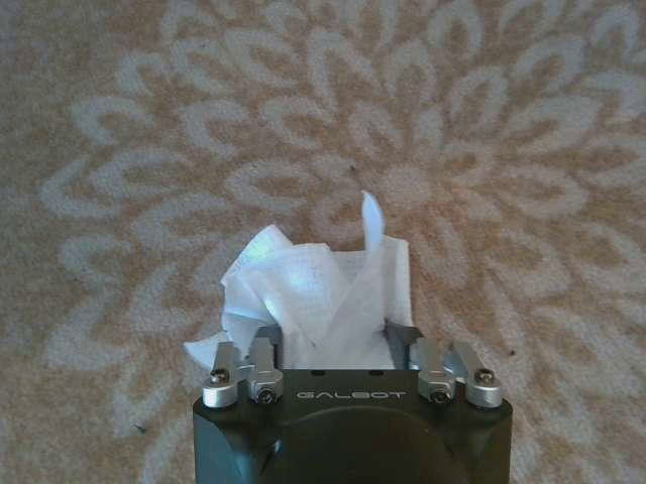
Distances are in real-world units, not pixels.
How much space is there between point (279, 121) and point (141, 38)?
4.74 inches

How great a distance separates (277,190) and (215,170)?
4.2 centimetres

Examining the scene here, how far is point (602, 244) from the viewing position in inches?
9.30

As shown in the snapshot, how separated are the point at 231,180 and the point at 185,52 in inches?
4.11

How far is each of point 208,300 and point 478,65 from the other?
0.777 feet

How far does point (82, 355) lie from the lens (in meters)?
0.225

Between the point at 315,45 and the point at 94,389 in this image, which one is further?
the point at 315,45

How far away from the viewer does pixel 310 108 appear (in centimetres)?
26.2

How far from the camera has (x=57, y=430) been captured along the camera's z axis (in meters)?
0.215

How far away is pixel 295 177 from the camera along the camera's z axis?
0.250 metres

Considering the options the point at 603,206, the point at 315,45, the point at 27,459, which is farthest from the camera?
the point at 315,45

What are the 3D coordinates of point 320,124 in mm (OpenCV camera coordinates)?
(2, -79, 259)

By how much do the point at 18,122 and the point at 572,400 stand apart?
1.258 ft

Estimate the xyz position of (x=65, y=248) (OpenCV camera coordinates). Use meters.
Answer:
(-0.155, 0.002, 0.241)

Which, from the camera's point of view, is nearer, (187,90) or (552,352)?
(552,352)

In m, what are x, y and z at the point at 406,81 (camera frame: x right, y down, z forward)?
(0.060, -0.111, 0.265)

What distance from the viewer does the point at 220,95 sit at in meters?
0.266

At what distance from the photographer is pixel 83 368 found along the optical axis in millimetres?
223

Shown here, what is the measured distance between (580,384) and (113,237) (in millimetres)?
285

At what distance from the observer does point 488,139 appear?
0.254 meters

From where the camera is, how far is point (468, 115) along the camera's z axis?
0.259 metres

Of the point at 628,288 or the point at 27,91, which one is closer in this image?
the point at 628,288

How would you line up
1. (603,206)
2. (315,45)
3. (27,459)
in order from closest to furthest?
(27,459) → (603,206) → (315,45)
